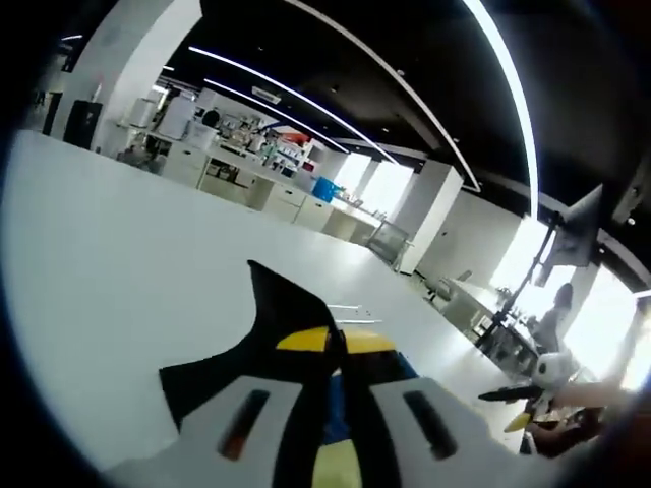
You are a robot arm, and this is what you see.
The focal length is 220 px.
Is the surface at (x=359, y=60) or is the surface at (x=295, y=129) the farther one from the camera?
The surface at (x=295, y=129), by depth.
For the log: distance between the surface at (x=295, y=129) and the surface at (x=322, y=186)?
Close to 4.17 metres.
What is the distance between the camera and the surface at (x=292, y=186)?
Approximately 2.32 metres.
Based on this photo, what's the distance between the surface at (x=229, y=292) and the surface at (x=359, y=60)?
Roughly 3.40 metres in a straight line.
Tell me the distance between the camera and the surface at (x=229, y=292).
Maybe 0.35 metres.
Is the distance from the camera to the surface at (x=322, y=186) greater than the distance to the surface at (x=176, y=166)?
yes
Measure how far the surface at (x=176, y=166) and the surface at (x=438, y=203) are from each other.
Straight line: 4.54 metres.
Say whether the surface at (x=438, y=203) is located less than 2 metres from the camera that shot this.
no
